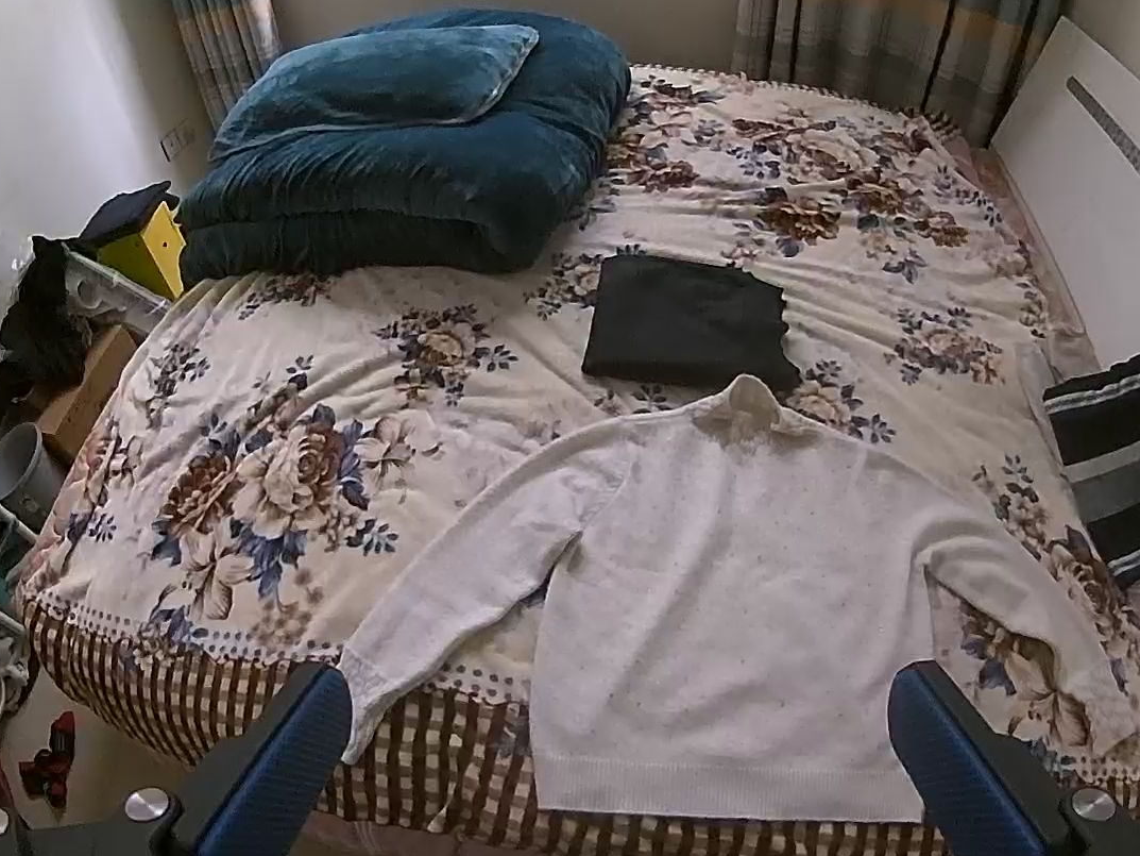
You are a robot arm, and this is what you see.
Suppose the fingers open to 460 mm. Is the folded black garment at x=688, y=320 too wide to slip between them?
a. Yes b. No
b
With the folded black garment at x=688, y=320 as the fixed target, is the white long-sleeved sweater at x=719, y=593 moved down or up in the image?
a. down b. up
b
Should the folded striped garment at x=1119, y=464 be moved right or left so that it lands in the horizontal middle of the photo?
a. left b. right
a
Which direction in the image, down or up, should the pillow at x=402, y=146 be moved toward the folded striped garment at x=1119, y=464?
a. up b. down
b
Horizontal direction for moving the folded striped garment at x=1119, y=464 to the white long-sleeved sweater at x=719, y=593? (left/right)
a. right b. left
b
